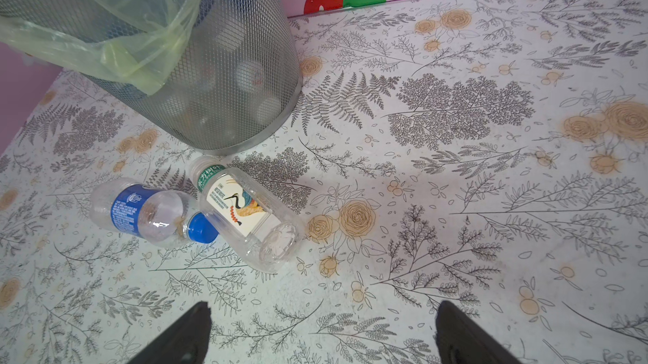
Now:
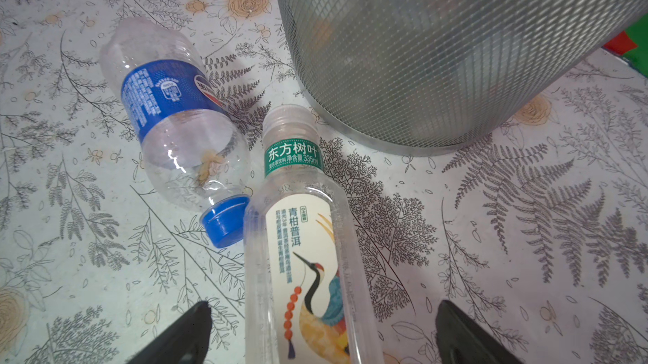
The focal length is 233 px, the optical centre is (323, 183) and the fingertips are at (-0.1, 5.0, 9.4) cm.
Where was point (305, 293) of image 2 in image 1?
[235, 205]
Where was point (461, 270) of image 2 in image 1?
[324, 156]
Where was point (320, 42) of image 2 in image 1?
[186, 124]
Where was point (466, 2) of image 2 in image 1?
[215, 63]
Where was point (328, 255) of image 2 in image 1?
[237, 188]
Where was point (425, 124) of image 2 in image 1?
[259, 114]
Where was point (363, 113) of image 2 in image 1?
[231, 134]
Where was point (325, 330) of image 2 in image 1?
[247, 207]
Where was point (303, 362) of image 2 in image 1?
[245, 221]
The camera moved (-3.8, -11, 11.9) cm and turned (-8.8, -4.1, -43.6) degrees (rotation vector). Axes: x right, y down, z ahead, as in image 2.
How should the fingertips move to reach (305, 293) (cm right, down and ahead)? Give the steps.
In image 1: (235, 205)
Lens distortion: small
With the camera's turn undone = (235, 205) rotated by (8.8, 4.1, 43.6) degrees = (273, 112)
Shift in y = 112 - 293 = -181 px
Pixels from centre = 112 - 183 = -71 px
Depth = (focal length * move down - pixels from centre * move ahead) / shift = (233 * (-11) - (-71) * 11.9) / (-181) = (-2563 - (-844.9)) / (-181) = -1718.1 / (-181) = 9.5 cm
Right of the camera ≈ -0.7 cm
Down from the camera ≈ 4.2 cm
From the fingertips = (right, down, depth) - fingertips = (-0.7, 4.2, 9.5) - (-0.1, 5.0, 9.4) = (-0.6, -0.8, 0.1) cm
Would the fingertips close on that exact spot? yes
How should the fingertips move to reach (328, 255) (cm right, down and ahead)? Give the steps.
In image 1: (237, 188)
Lens distortion: small
With the camera's turn undone = (237, 188) rotated by (8.8, 4.1, 43.6) degrees = (285, 100)
Shift in y = 100 - 255 = -155 px
Pixels from centre = 100 - 183 = -83 px
Depth = (focal length * move down - pixels from centre * move ahead) / shift = (233 * (-11) - (-83) * 11.9) / (-155) = (-2563 - (-987.7)) / (-155) = -1575.3 / (-155) = 10.2 cm
Right of the camera ≈ 0.2 cm
Down from the camera ≈ 2.9 cm
From the fingertips = (right, down, depth) - fingertips = (0.2, 2.9, 10.2) - (-0.1, 5.0, 9.4) = (0.3, -2.1, 0.8) cm
Would the fingertips close on that exact spot? no
